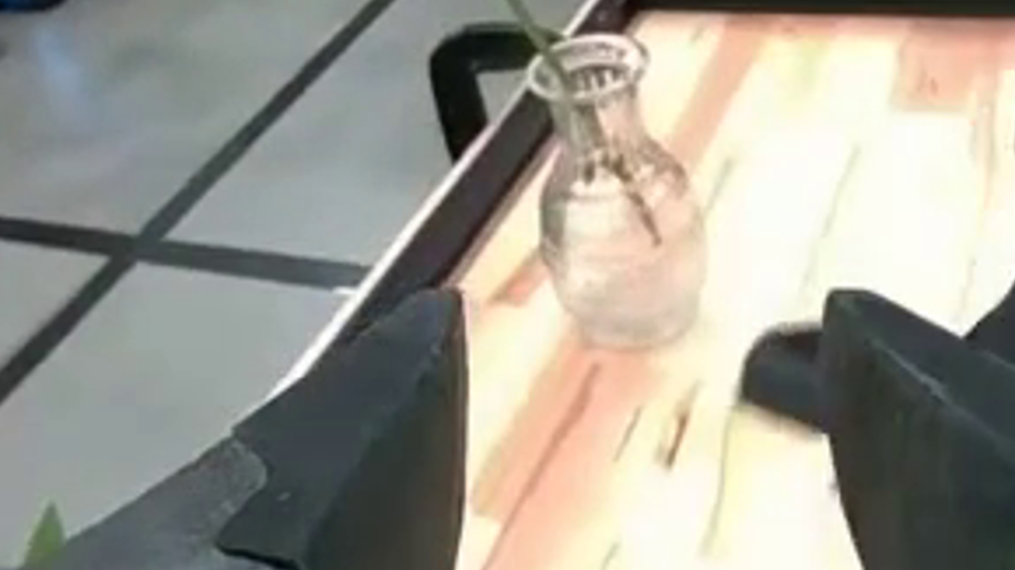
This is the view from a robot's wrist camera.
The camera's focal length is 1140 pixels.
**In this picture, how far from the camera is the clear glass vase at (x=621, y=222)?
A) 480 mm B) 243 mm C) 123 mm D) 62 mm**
A

